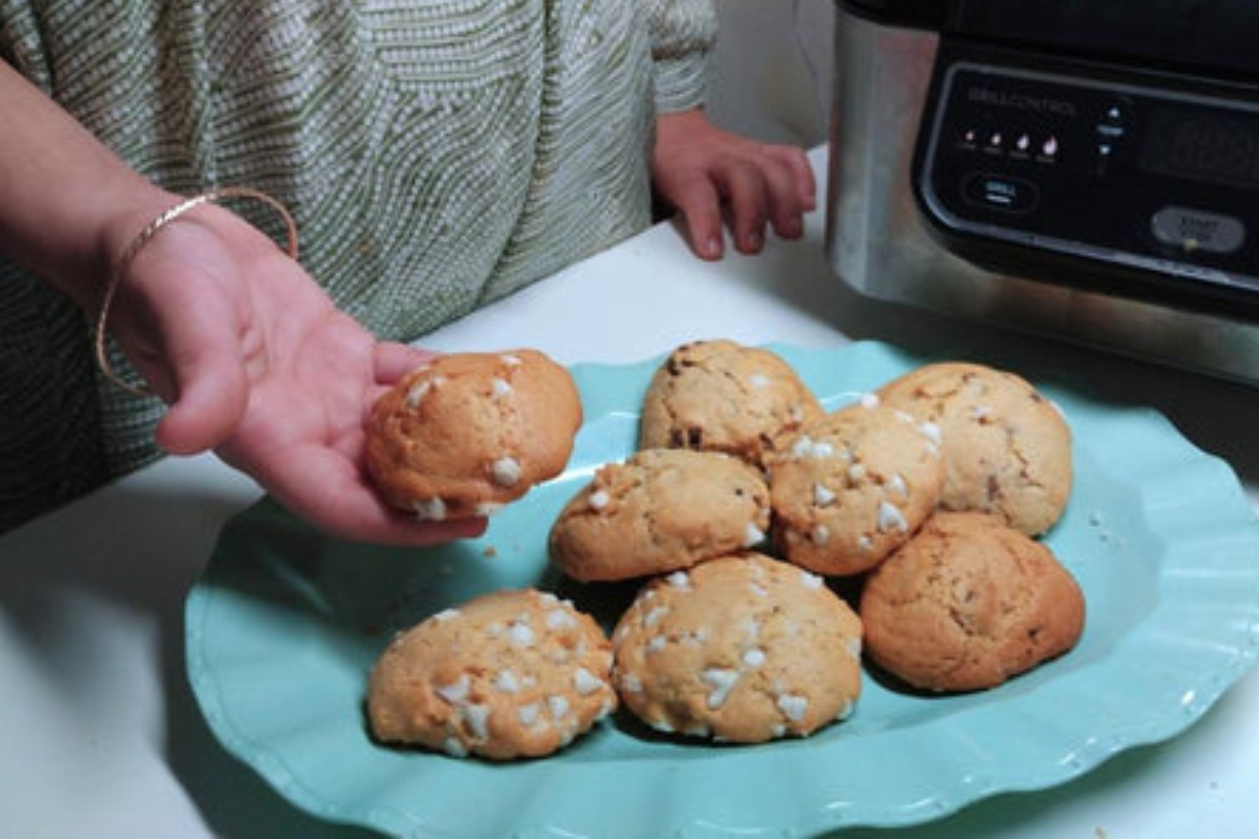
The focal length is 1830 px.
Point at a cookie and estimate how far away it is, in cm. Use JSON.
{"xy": [493, 678], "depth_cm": 55.9}
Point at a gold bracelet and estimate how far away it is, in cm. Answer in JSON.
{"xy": [146, 240], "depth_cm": 56.7}
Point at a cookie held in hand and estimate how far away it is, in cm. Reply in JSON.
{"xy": [473, 433], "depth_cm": 58.8}
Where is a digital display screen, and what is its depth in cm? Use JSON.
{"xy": [1220, 149], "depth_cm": 65.2}
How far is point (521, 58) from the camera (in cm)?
78.2
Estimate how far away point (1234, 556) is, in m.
0.614
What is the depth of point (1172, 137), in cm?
65.8
